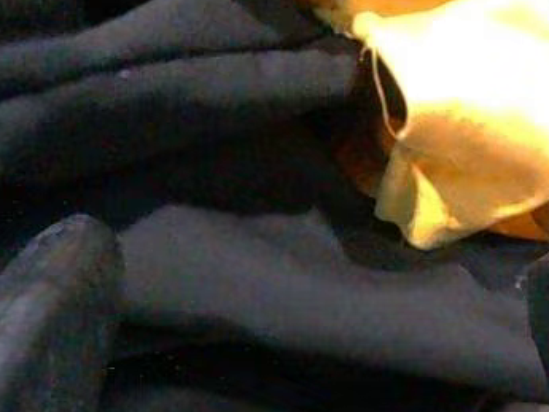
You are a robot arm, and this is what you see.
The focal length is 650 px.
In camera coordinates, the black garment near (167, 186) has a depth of 6 inches.
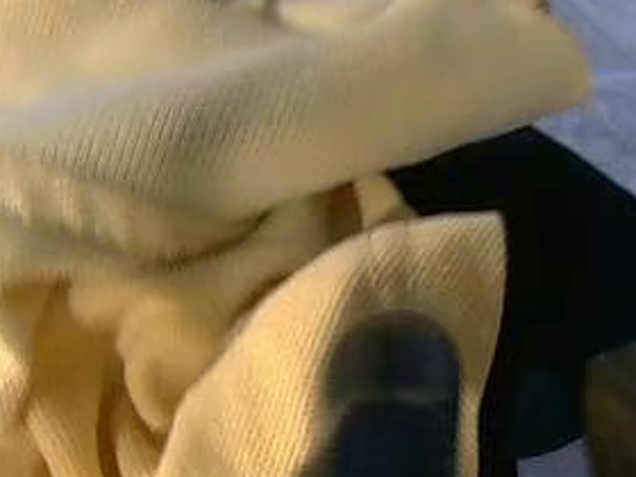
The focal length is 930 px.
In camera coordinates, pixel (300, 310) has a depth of 4 inches.
